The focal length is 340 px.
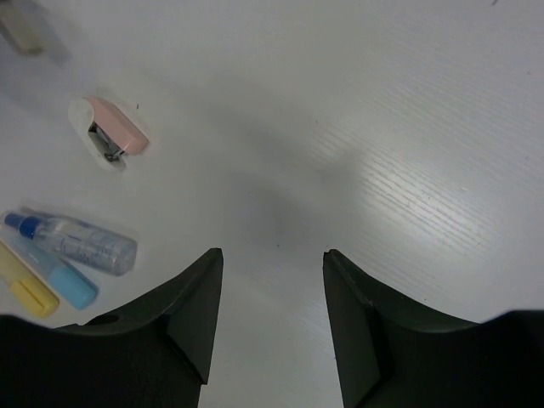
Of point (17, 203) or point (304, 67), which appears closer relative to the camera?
point (304, 67)

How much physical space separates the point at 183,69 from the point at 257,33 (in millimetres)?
70

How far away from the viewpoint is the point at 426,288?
26.7cm

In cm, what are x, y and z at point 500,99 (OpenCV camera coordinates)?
(16.3, -8.0, 24.2)

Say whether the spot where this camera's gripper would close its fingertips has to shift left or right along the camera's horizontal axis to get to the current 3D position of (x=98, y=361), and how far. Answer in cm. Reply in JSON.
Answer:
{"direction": "left", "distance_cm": 2.4}

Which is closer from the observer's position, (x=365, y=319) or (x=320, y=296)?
(x=365, y=319)

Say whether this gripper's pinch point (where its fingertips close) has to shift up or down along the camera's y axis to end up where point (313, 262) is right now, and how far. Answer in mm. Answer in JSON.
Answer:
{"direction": "down", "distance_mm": 24}

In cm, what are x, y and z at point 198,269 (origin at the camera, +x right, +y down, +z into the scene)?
(-2.7, 2.1, 11.5)

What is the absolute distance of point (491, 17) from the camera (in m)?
0.238

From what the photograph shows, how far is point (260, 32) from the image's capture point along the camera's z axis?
271mm

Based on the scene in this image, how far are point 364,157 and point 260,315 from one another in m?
0.163

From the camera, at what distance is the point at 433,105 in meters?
0.252

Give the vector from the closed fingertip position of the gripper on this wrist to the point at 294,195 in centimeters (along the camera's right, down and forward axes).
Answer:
(1.6, -3.2, 13.1)

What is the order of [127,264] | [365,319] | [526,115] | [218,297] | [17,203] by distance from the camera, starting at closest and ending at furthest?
1. [365,319]
2. [218,297]
3. [526,115]
4. [127,264]
5. [17,203]

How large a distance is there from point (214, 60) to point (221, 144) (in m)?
0.070

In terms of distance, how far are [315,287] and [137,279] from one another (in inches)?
6.70

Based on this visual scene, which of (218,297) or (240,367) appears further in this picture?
(240,367)

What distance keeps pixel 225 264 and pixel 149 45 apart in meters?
0.204

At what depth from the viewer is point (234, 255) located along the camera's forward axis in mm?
296

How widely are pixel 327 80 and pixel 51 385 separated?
26.4 cm

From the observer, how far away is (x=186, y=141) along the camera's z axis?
293 mm

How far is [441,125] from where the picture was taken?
9.92 inches

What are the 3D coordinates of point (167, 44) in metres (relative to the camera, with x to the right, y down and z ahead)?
(-0.096, -0.141, 0.287)

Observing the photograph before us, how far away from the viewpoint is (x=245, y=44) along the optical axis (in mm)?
274

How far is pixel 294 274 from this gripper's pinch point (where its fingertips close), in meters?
0.144

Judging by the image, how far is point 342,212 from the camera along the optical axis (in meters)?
0.274

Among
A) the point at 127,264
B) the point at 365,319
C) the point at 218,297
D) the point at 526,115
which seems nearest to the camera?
the point at 365,319
